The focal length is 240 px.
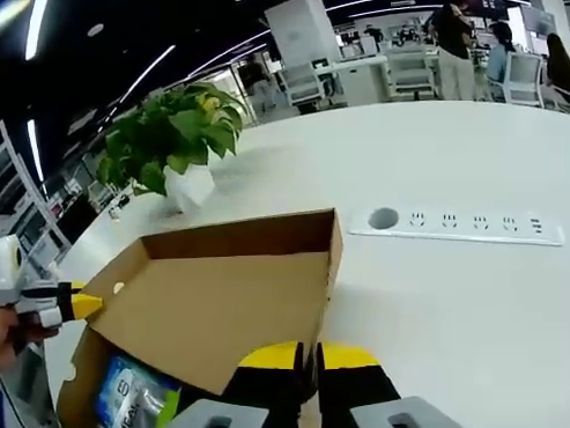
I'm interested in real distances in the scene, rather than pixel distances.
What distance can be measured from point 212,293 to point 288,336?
96 millimetres

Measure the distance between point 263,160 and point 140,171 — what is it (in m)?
0.31

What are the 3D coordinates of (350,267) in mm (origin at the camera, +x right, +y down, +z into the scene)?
(72, 59, 256)

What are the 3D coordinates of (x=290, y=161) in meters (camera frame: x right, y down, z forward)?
(0.012, -0.120, 0.546)

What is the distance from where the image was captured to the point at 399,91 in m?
2.31

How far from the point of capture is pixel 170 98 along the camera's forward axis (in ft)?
1.40

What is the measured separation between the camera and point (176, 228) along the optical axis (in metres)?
0.51

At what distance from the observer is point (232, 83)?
16.374 feet

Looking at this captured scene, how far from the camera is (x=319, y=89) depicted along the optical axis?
9.149 ft

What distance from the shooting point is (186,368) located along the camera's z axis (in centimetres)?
13.8

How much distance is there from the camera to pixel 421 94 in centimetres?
219.8

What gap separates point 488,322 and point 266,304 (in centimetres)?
19.5

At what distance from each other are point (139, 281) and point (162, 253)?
5.2 cm

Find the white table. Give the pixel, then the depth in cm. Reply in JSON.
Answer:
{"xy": [493, 310], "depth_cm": 14.5}

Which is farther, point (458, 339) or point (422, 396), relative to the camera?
point (458, 339)

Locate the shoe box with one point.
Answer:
(83, 367)

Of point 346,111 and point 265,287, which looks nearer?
point 265,287

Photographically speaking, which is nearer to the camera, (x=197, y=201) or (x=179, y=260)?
(x=179, y=260)

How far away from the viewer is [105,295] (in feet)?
0.81
